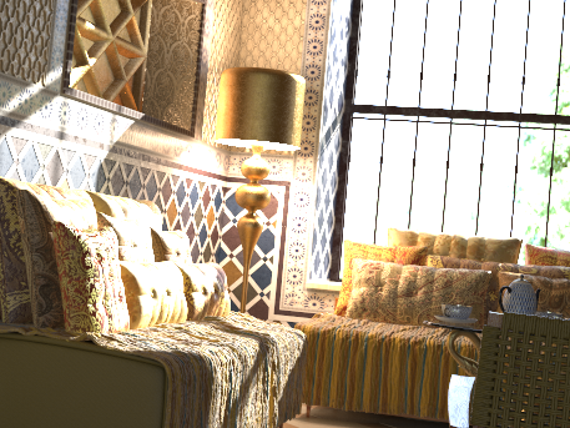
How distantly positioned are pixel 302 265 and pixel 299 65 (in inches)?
73.1

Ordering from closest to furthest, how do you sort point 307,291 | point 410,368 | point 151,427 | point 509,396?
point 509,396
point 151,427
point 410,368
point 307,291

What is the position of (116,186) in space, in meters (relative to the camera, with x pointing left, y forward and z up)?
(1.21, 7.95, 0.20)

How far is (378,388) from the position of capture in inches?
338

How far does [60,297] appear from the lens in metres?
6.01

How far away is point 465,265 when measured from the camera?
367 inches

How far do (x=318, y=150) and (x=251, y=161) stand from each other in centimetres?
98

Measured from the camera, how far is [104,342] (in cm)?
574

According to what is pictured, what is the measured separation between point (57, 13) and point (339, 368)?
357 cm

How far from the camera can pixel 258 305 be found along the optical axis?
10259mm

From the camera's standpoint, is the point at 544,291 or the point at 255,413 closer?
the point at 255,413

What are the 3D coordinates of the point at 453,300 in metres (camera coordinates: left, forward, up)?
(-1.37, 9.02, -0.70)

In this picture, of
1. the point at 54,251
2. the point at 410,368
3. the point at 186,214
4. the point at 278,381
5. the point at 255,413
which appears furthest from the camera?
the point at 186,214

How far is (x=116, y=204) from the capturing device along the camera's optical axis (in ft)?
24.3

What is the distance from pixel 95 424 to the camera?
5630 millimetres

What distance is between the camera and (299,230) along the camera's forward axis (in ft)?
33.4

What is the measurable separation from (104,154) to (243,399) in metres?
2.09

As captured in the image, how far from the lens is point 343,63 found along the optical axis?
1091 cm

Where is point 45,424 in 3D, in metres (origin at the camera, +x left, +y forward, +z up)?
(1.23, 5.70, -1.09)

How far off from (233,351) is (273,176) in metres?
3.89

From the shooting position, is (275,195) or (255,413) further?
(275,195)

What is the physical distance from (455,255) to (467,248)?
0.38 feet

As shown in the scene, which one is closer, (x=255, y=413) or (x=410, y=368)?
(x=255, y=413)
